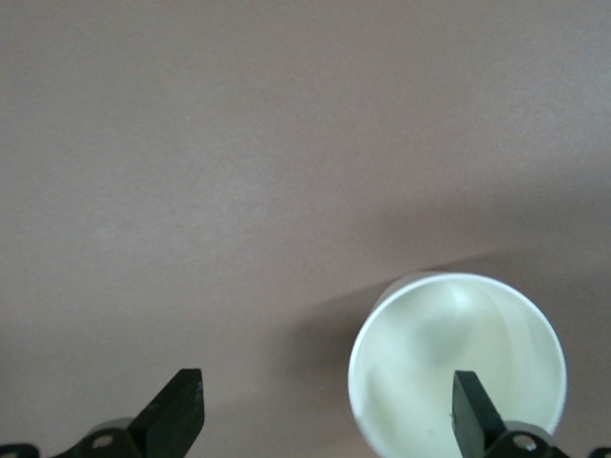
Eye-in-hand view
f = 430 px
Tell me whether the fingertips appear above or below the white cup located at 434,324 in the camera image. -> below
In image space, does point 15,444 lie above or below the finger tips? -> below
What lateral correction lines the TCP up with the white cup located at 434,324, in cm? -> right: 5.4 centimeters
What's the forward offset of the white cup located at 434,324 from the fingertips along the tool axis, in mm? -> 68 millimeters
